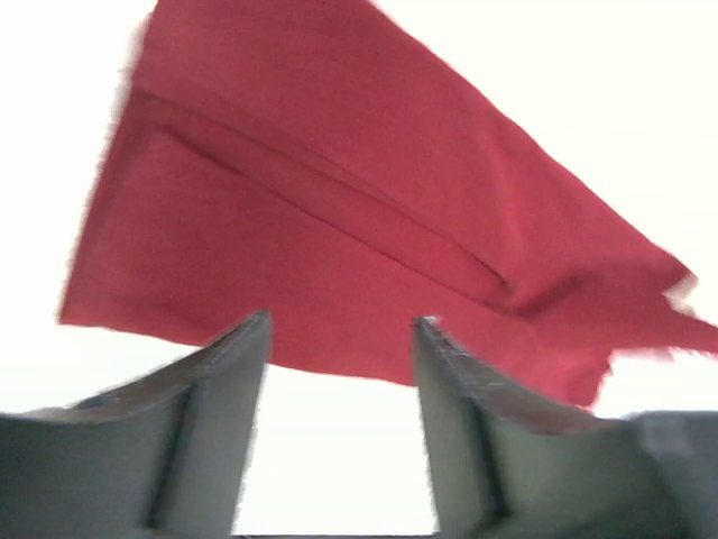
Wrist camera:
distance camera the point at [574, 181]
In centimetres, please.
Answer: ~39.9 centimetres
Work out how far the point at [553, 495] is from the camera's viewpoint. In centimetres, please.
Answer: ~5.2 centimetres
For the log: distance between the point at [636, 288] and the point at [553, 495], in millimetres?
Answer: ~560 millimetres
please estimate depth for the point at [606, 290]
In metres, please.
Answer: ~0.488 metres
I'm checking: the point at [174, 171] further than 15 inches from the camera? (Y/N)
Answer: N
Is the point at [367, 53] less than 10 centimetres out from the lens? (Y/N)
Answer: N
